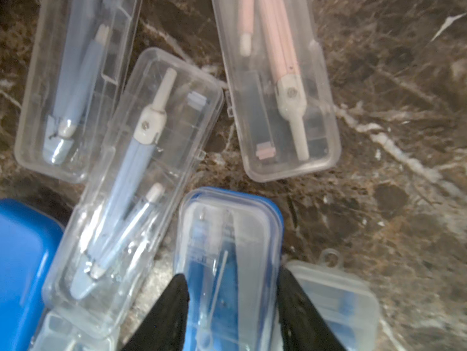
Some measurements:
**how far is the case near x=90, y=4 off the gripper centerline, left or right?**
Left 0.076 metres

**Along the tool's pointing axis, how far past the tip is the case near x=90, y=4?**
0.072 metres

